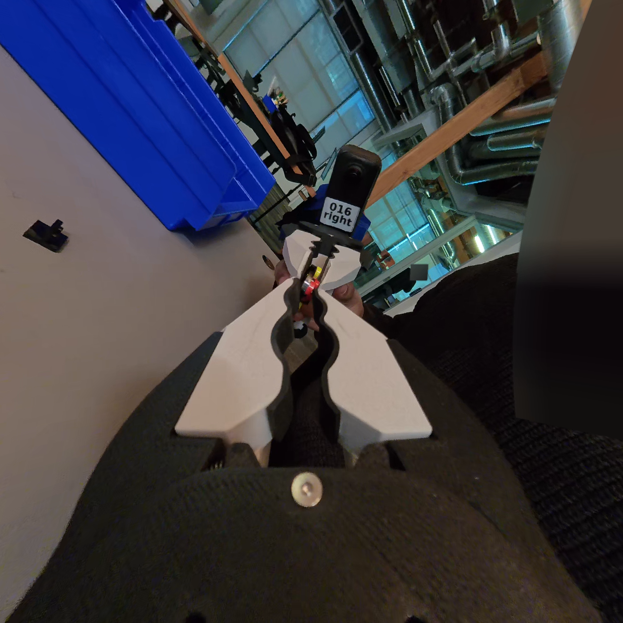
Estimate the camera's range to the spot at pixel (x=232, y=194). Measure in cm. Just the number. 43.3
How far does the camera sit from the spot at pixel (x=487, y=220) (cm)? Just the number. 337.9
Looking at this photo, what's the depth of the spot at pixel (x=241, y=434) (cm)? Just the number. 6.4
